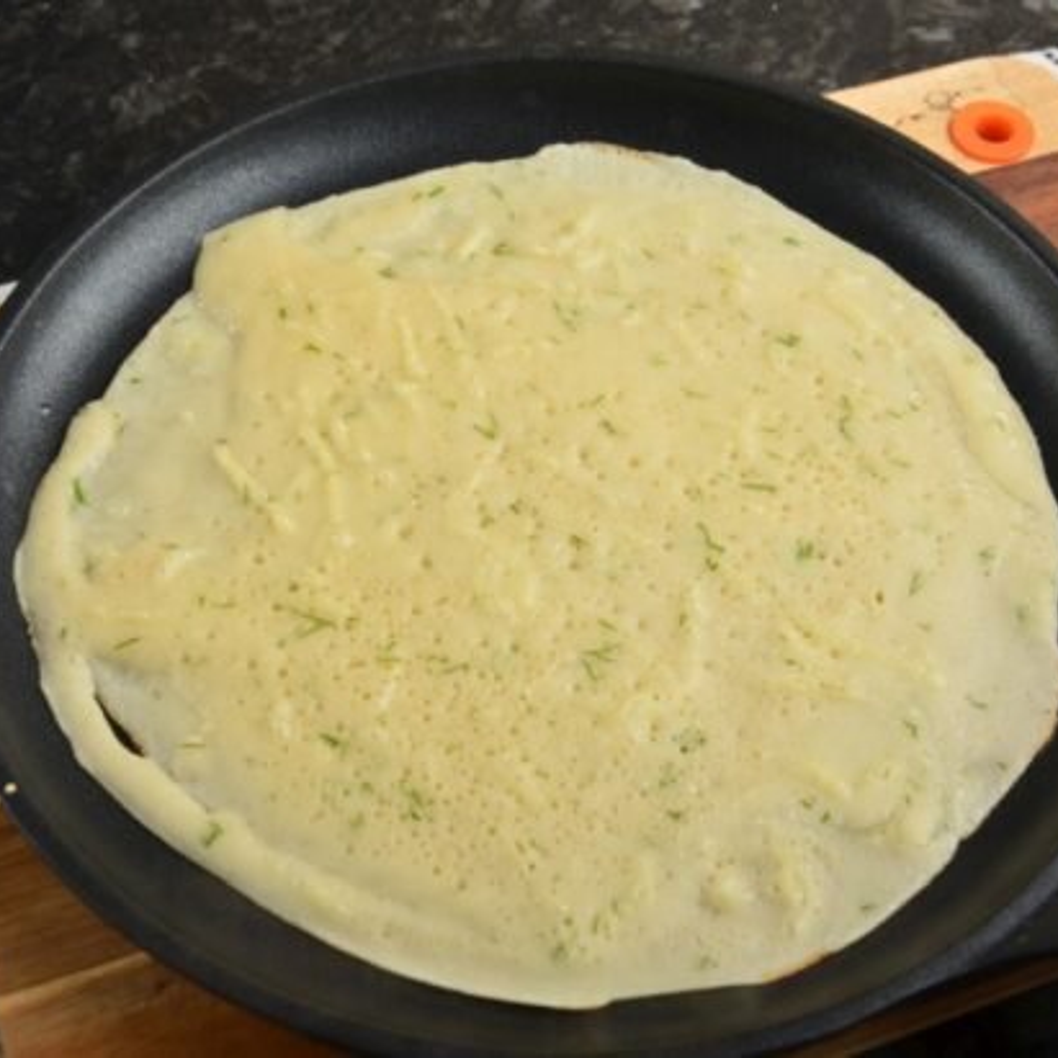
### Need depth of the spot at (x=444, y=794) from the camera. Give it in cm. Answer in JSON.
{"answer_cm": 51.2}

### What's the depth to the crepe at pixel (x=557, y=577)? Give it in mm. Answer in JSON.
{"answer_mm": 537}

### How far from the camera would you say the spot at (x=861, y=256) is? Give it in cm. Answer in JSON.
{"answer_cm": 59.7}

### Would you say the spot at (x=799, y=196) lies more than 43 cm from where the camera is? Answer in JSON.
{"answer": true}

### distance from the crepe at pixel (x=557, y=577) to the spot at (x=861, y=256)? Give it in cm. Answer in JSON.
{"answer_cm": 11.5}

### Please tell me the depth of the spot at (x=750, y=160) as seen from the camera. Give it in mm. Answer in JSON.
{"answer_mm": 614}

